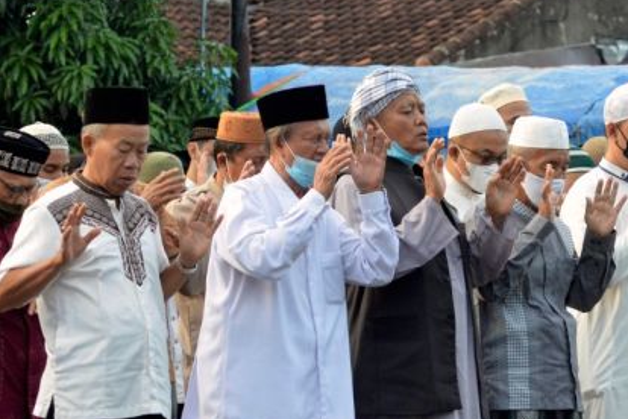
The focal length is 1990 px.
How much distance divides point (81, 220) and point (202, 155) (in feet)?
11.8

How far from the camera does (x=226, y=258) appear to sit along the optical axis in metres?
7.57

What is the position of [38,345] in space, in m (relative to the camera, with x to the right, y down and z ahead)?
(-1.17, 0.58, 8.43)

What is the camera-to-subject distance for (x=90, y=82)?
1399cm

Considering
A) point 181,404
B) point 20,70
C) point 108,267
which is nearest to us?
point 108,267

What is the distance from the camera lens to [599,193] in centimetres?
845

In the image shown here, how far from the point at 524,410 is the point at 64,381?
79.3 inches

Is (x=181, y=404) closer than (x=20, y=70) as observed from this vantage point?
Yes

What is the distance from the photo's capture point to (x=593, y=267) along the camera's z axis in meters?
8.41

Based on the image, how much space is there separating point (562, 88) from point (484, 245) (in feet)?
36.6

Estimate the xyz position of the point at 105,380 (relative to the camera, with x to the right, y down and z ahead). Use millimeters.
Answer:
(-769, 630, 7338)

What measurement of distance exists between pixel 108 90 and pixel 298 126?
0.80 m

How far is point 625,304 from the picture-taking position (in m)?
8.76

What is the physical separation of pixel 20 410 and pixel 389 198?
1.77 meters

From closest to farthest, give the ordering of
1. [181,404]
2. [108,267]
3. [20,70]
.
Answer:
[108,267], [181,404], [20,70]

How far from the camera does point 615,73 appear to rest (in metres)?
19.4

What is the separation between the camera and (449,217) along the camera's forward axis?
7.93m

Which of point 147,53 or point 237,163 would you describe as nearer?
point 237,163

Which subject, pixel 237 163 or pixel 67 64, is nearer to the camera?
pixel 237 163

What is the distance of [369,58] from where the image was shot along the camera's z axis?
79.4 feet

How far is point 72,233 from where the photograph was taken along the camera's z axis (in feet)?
23.4

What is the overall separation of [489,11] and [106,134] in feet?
58.1

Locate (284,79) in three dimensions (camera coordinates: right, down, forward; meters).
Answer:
(-0.31, -1.35, 20.78)
